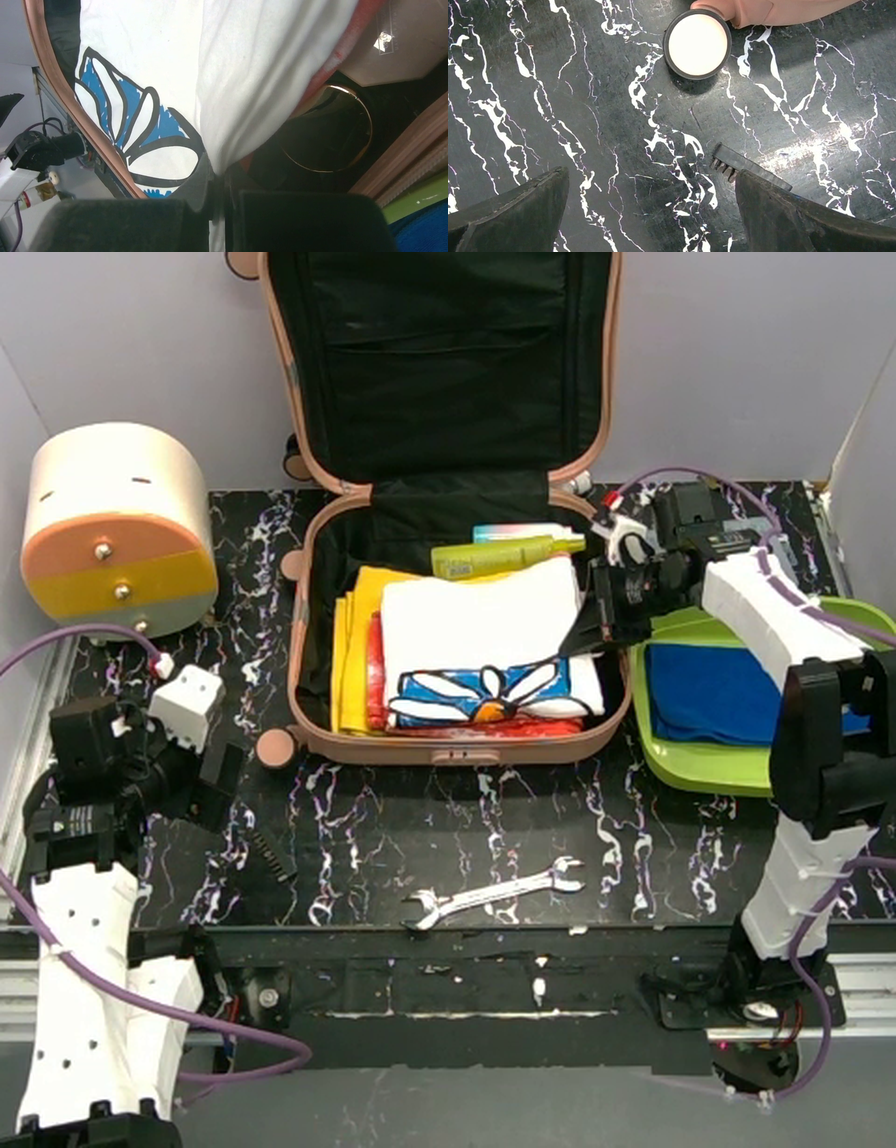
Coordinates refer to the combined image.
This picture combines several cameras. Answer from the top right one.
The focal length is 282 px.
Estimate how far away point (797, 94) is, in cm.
26.2
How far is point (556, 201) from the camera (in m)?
0.133
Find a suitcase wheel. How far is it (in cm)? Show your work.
Pixel: (698, 43)
Opposite edges: (674, 72), (719, 15)
Size in pixels = √((719 − 674)² + (72 − 15)²) = 73 px
Physical size ≈ 5.4 cm
Distance = focal length × physical size / size in pixels = 282 × 5.4 / 73 = 20.9 cm
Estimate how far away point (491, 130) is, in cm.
30.1
